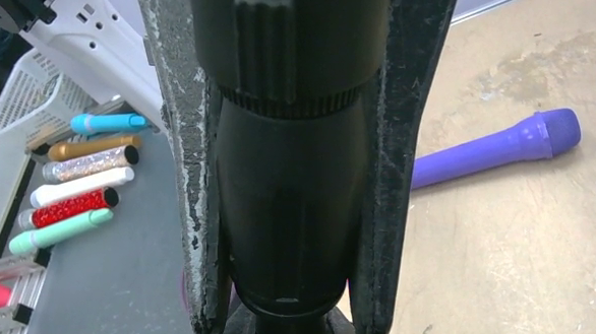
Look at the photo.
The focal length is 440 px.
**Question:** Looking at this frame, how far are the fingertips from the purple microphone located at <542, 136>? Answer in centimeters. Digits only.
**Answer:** 39.6

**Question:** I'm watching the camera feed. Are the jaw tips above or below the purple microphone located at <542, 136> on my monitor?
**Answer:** below

